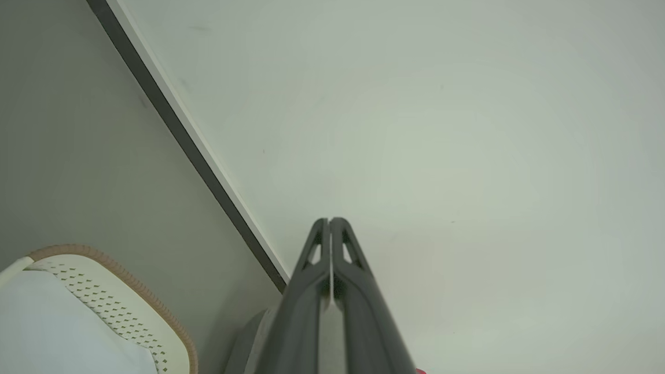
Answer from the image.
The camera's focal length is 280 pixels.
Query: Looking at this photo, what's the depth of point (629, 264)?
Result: ~759 mm
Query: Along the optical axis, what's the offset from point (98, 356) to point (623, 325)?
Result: ~534 mm
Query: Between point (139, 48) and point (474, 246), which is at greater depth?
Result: point (474, 246)
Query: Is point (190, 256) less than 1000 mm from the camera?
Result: yes
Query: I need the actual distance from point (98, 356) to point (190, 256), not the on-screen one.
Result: ~282 mm
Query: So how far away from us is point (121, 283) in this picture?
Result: ~347 mm
